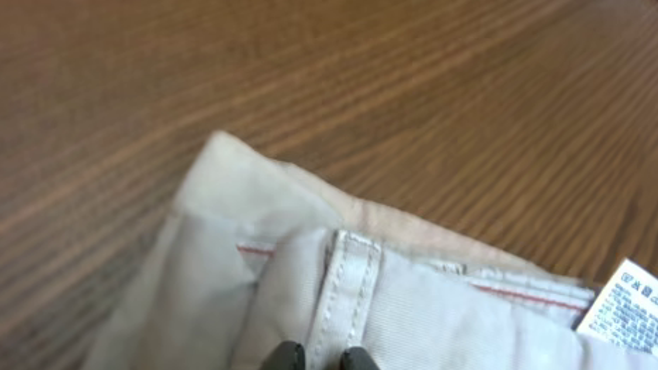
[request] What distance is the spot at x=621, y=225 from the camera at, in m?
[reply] Roughly 0.190 metres.
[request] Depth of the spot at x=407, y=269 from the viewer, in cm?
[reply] Roughly 11.7 centimetres.
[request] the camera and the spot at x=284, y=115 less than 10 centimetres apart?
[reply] No.
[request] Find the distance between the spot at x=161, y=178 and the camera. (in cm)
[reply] Roughly 13.3 centimetres.
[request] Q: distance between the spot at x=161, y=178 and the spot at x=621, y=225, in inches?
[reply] Roughly 7.1 inches.
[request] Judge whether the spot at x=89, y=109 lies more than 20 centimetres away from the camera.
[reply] No.
